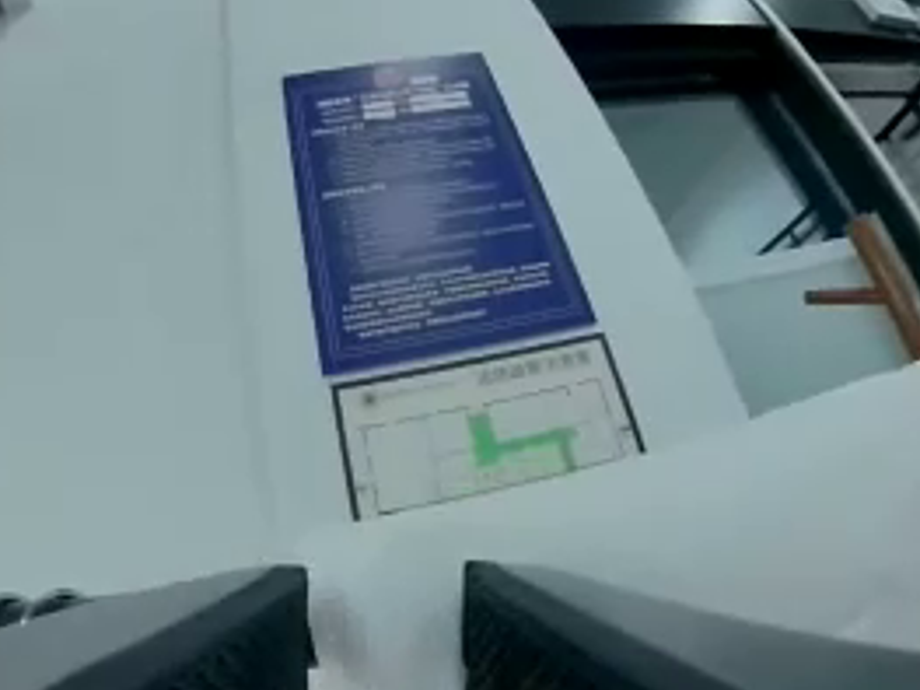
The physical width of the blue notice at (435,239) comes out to 29.7 cm.
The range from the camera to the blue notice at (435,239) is 60.3 cm.
